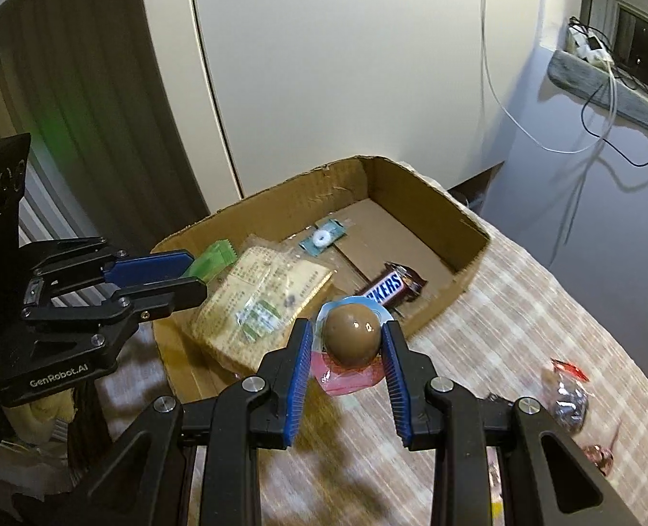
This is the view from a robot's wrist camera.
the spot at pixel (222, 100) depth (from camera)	0.229 meters
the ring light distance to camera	not visible
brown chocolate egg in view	yes
